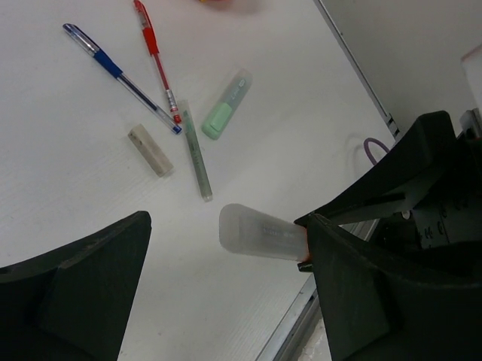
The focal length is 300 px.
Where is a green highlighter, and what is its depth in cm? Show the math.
Position in the image: (220, 116)
Opposite edges: (220, 99), (236, 109)
Size in the image = sqrt((236 - 220)^2 + (109 - 99)^2) = 19 px
Real size ≈ 2.4 cm
Depth = focal length * real size / size in the image = 300 * 2.4 / 19 = 37.9 cm
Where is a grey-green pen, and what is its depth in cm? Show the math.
Position in the image: (201, 174)
Opposite edges: (181, 100), (208, 201)
Size in the image = sqrt((208 - 181)^2 + (201 - 100)^2) = 105 px
Real size ≈ 12.0 cm
Depth = focal length * real size / size in the image = 300 * 12.0 / 105 = 34.3 cm
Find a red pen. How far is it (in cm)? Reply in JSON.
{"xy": [147, 31], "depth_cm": 33.0}
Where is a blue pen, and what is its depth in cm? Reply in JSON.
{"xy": [87, 44], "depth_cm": 28.9}
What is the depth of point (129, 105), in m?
0.31
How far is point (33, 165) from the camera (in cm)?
24.8
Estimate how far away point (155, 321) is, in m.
0.28
